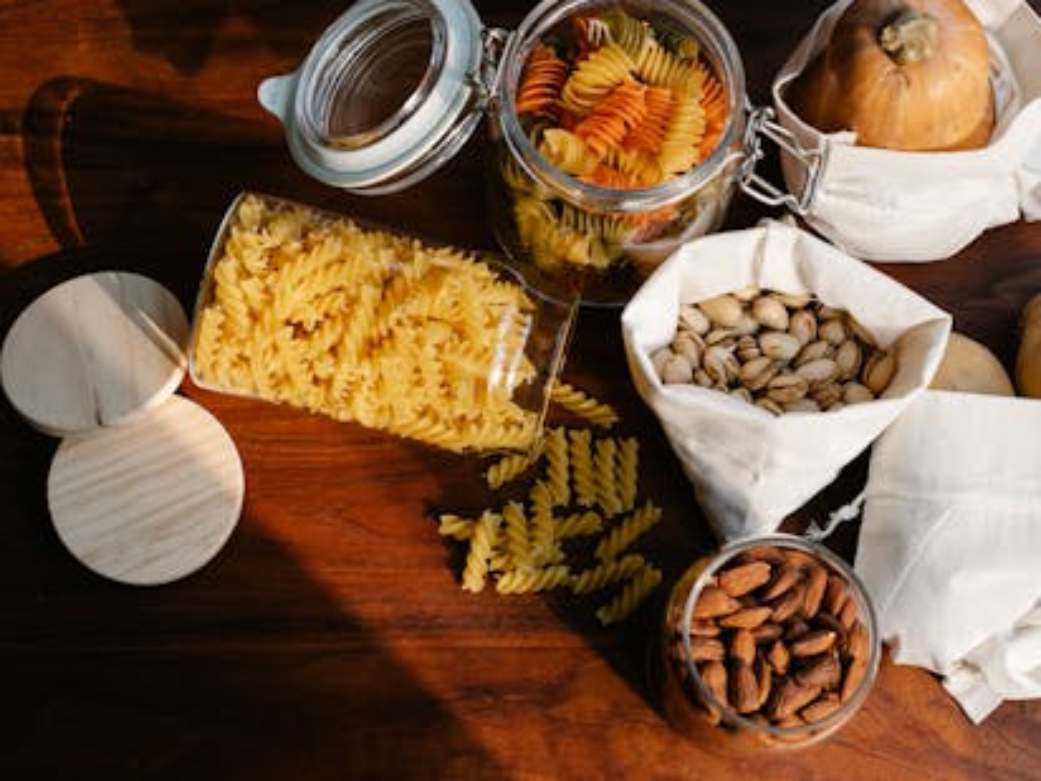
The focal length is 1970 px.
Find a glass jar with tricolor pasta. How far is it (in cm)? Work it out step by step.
Position in the image: (557, 117)
Endpoints: (264, 82), (759, 152)
Size in pixels = √((759 - 264)² + (152 - 82)²) = 500 px
Actual size ≈ 22.2 cm
Distance from the camera = focal length × actual size / size in pixels = 1970 × 22.2 / 500 = 87.5 cm
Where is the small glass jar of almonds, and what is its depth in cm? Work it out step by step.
Position in the image: (766, 645)
Endpoints: (670, 721), (857, 580)
Size in pixels = √((857 - 670)² + (721 - 580)²) = 234 px
Actual size ≈ 10.0 cm
Distance from the camera = focal length × actual size / size in pixels = 1970 × 10.0 / 234 = 84.2 cm
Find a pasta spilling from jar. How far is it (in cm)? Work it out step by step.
Position in the image: (367, 329)
Endpoints: (208, 274), (524, 382)
Size in pixels = √((524 - 208)² + (382 - 274)²) = 334 px
Actual size ≈ 14.9 cm
Distance from the camera = focal length × actual size / size in pixels = 1970 × 14.9 / 334 = 87.9 cm
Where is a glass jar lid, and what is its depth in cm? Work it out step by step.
Position in the image: (385, 89)
Endpoints: (301, 168), (471, 6)
Size in pixels = √((471 - 301)² + (168 - 6)²) = 235 px
Actual size ≈ 10.5 cm
Distance from the camera = focal length × actual size / size in pixels = 1970 × 10.5 / 235 = 88.0 cm
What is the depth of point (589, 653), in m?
0.905
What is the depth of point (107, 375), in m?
0.924
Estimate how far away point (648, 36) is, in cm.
88.3
